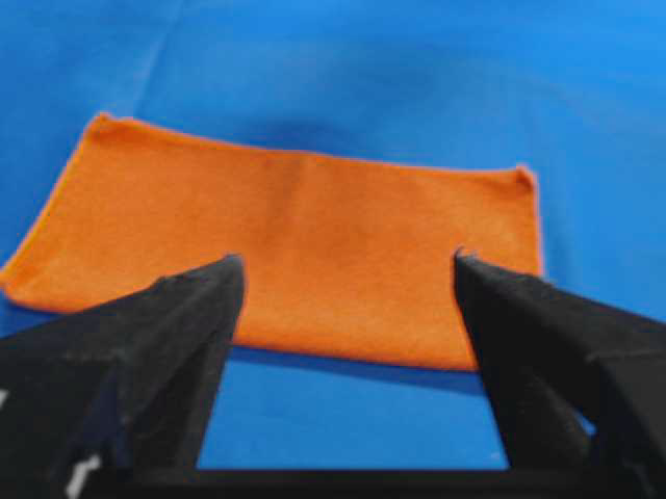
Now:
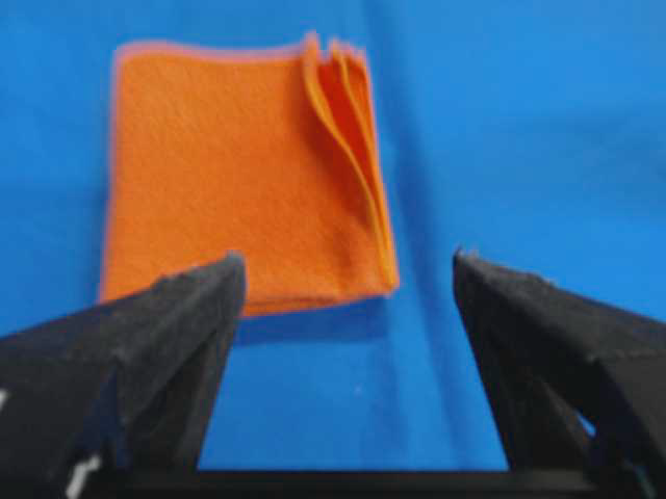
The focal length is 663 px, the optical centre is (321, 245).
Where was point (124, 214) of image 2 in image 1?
[297, 258]
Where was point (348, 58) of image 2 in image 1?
[516, 172]
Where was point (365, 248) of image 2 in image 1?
hidden
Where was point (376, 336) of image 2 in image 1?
hidden
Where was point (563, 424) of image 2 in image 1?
on the gripper
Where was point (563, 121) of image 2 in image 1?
out of view
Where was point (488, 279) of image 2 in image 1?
on the gripper
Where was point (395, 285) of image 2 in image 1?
hidden
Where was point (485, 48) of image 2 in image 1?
[635, 193]
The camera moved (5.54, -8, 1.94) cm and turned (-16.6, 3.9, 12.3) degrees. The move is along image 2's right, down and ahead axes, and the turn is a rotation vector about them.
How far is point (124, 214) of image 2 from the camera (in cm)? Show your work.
In image 1: (297, 258)
Lens distortion: small
With the camera's turn undone = (297, 258) rotated by (16.6, -3.9, -12.3) degrees = (232, 73)
Parallax in y = 73 - 214 = -141 px
Pixels from centre = 73 - 245 = -172 px
Depth = (focal length * move down - pixels from centre * move ahead) / parallax = (663 * (-8) - (-172) * 1.94) / (-141) = (-5304 - (-333.68)) / (-141) = -4970.32 / (-141) = 35.3 cm
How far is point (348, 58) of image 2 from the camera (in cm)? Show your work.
In image 1: (516, 172)
Lens distortion: small
With the camera's turn undone = (516, 172) rotated by (16.6, -3.9, -12.3) degrees = (440, -70)
Parallax in y = -70 - 58 = -128 px
Pixels from centre = -70 - 245 = -315 px
Depth = (focal length * move down - pixels from centre * move ahead) / parallax = (663 * (-8) - (-315) * 1.94) / (-128) = (-5304 - (-611.1)) / (-128) = -4692.9 / (-128) = 36.7 cm
